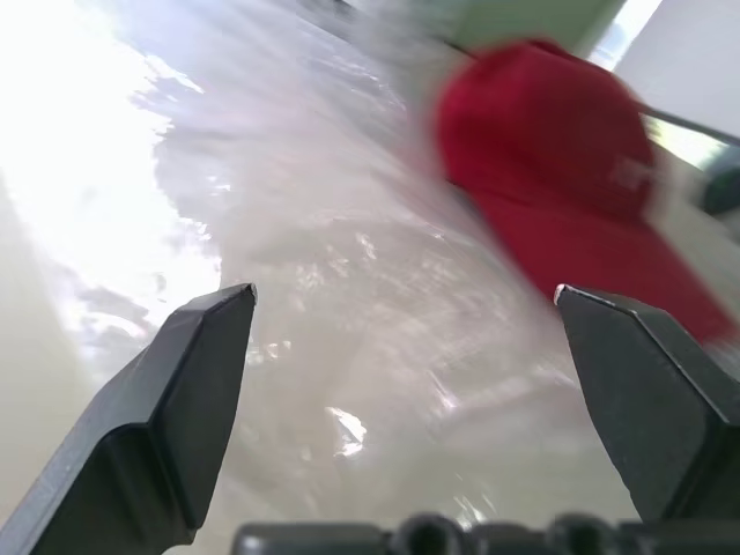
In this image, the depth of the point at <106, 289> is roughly 14 centimeters.
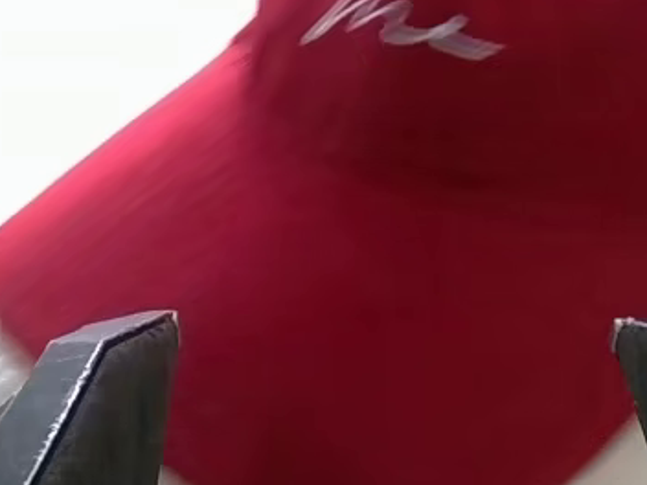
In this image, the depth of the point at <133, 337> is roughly 8 centimeters.
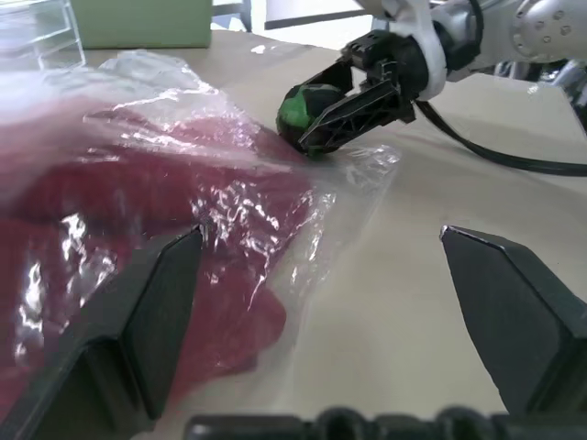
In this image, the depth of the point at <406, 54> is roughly 24 centimeters.
